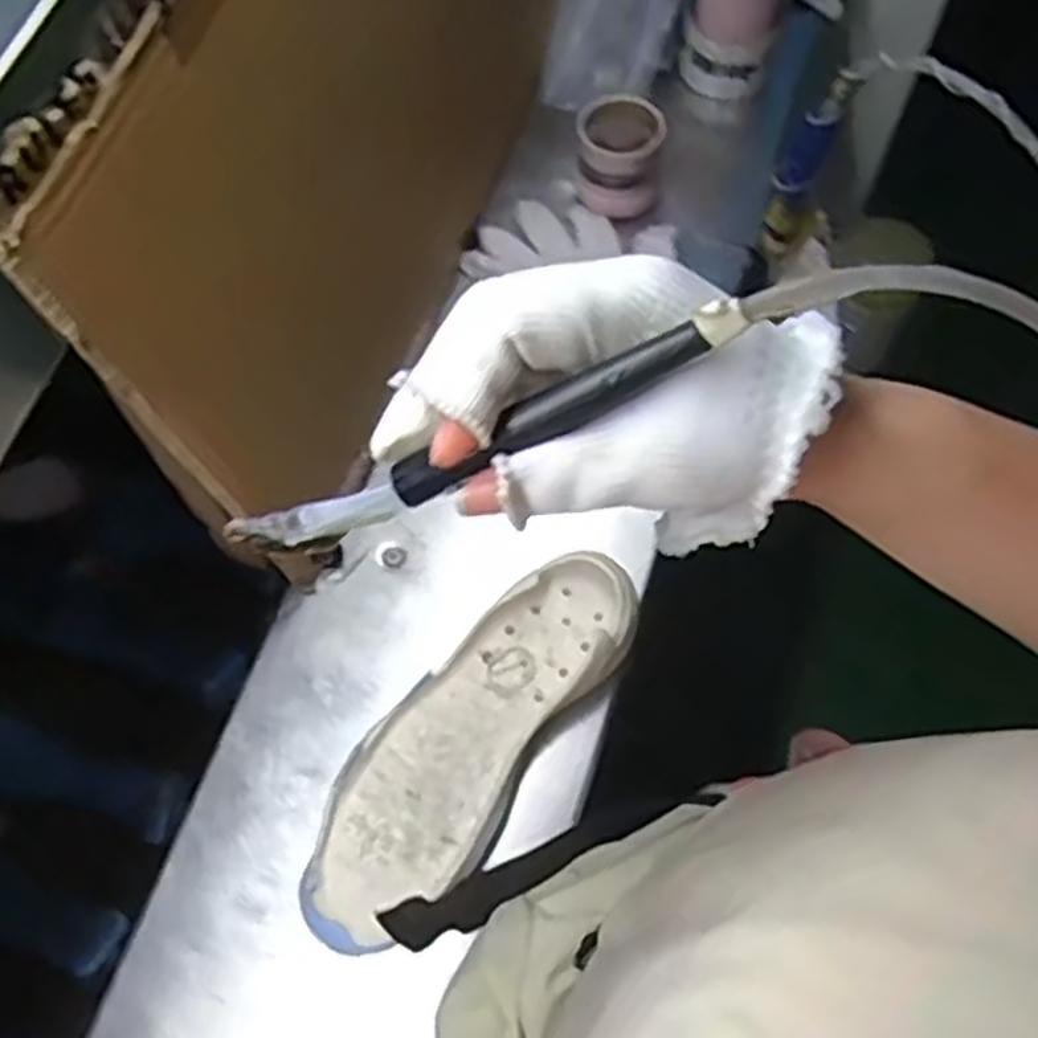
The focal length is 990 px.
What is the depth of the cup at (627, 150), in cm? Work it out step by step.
Edges: (621, 94), (621, 220)
Real size across the line of sight ≈ 10.1 cm
Size in the image = 220 - 94 = 126 px
Distance from the camera = focal length * real size / size in the image = 990 * 10.1 / 126 = 79.4 cm
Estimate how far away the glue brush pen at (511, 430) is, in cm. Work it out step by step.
Edges: (255, 543), (761, 317)
Real size across the line of sight ≈ 16.1 cm
Size in the image = sqrt((761 - 255)^2 + (543 - 317)^2) = 554 px
Distance from the camera = focal length * real size / size in the image = 990 * 16.1 / 554 = 28.8 cm
